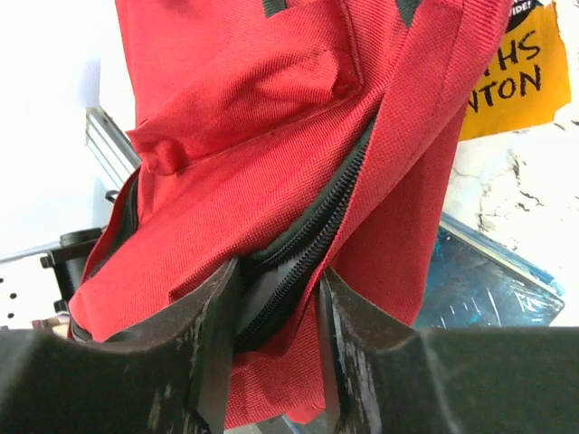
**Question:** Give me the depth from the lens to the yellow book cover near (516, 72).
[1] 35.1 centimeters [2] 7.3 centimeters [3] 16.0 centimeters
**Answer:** 3

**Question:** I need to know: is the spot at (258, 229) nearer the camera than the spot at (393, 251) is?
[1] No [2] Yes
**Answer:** 2

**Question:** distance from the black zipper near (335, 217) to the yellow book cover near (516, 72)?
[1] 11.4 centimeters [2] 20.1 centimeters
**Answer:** 1

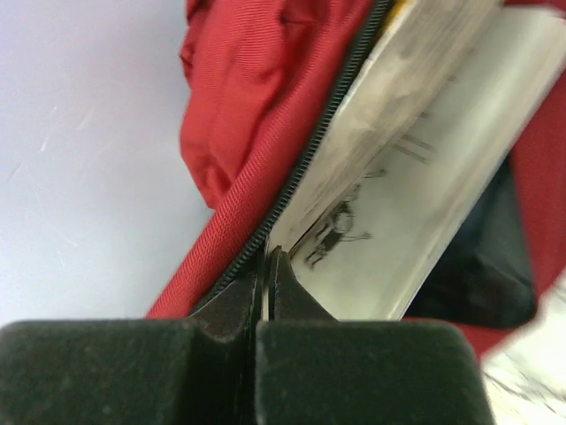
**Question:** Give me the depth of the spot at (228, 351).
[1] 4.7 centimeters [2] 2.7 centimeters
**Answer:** 1

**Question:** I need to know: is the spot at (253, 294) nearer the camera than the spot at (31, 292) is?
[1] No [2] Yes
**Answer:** 2

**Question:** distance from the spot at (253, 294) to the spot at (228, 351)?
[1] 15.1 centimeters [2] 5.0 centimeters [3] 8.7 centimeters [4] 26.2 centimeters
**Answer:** 2

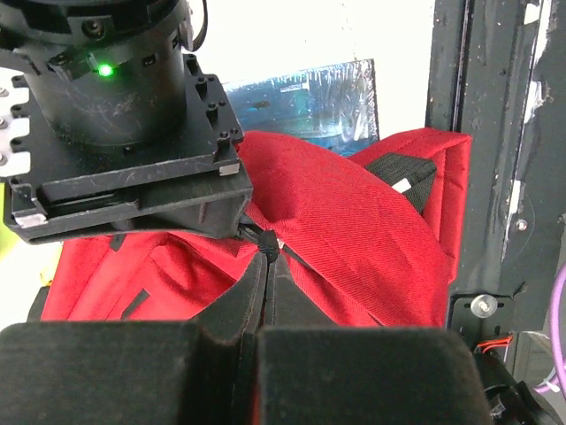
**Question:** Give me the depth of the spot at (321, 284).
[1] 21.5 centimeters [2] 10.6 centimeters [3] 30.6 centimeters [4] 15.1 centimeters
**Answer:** 1

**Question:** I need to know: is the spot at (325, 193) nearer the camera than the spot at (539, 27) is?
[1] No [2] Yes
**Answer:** 2

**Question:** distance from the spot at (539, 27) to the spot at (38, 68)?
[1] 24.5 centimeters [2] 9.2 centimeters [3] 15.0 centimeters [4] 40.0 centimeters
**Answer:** 4

